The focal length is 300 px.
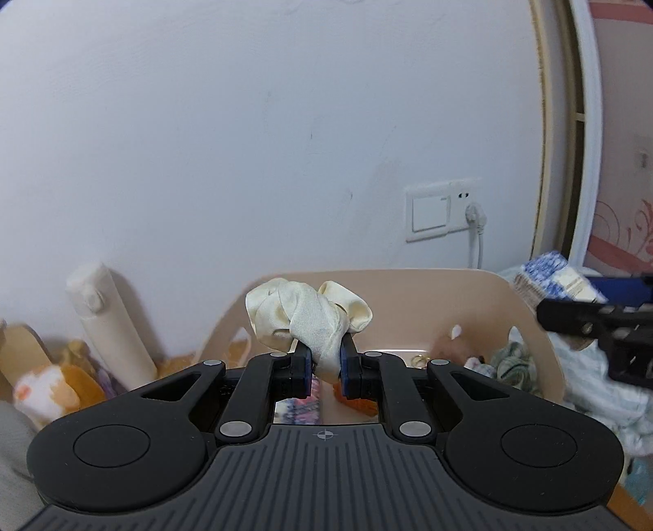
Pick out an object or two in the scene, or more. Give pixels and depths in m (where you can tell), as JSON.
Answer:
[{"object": "small brown plush", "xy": [452, 349], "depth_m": 0.280}, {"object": "white thermos", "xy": [110, 322], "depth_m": 0.292}, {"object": "greenish cloth", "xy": [511, 362], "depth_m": 0.215}, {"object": "cream satin scrunchie", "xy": [306, 316], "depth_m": 0.126}, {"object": "beige plastic bin", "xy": [518, 318], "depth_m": 0.257}, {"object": "orange-and-white plush", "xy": [49, 390]}]

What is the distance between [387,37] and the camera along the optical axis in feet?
1.056

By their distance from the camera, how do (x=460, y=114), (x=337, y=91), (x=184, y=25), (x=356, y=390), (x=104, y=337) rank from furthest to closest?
(x=460, y=114) > (x=337, y=91) > (x=104, y=337) > (x=184, y=25) > (x=356, y=390)

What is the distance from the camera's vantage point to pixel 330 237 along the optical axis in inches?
16.68

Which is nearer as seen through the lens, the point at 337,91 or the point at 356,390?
the point at 356,390

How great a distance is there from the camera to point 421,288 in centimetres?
33.5

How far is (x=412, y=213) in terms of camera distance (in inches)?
17.66

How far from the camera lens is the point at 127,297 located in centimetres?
34.9

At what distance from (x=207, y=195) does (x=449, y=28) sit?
0.443 meters

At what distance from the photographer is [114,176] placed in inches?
11.20

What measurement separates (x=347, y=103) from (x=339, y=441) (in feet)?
1.258

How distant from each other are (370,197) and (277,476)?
1.319ft

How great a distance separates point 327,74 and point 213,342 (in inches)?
13.09

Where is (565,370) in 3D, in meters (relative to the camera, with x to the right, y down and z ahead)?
(0.312, 0.134, 0.288)

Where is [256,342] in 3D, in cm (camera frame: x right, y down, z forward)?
(-8.0, 8.6, 34.1)

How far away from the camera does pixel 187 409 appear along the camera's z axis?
6.6cm

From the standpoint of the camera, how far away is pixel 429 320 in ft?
1.149

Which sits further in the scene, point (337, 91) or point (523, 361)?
point (337, 91)
